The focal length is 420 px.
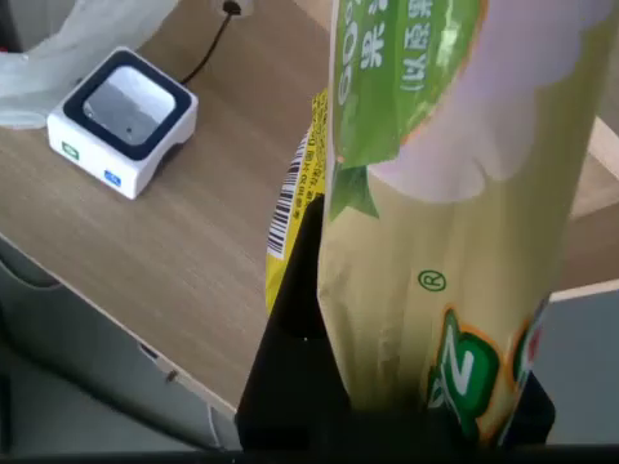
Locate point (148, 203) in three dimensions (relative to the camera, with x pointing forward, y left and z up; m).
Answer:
(0.446, 0.168, 0.031)

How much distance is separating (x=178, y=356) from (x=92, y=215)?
6.43 inches

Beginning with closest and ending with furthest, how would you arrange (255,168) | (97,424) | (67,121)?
(67,121)
(255,168)
(97,424)

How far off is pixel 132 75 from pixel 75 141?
0.083 meters

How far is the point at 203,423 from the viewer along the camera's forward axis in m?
1.086

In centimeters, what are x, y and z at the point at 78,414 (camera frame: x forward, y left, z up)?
(100.8, 54.6, -43.2)

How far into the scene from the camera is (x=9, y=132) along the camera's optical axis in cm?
41.7

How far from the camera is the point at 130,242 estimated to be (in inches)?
16.91

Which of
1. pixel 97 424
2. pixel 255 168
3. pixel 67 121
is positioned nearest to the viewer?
pixel 67 121

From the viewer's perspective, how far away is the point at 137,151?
15.56 inches

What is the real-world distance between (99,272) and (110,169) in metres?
0.100

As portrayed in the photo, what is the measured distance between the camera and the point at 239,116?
50.9 centimetres

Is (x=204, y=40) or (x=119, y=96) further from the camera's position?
(x=204, y=40)

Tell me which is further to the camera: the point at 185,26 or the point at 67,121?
the point at 185,26

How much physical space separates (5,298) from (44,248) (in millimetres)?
773

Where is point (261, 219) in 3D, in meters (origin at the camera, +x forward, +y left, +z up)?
(0.486, 0.055, 0.014)

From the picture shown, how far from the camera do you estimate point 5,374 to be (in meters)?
0.978

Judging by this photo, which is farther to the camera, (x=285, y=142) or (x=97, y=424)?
(x=97, y=424)

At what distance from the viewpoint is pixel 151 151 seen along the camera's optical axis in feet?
1.308

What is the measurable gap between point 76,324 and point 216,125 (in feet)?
2.605

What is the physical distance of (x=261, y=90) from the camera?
0.530 metres

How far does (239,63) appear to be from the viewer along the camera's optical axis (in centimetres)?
52.9

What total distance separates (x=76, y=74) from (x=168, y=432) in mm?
929
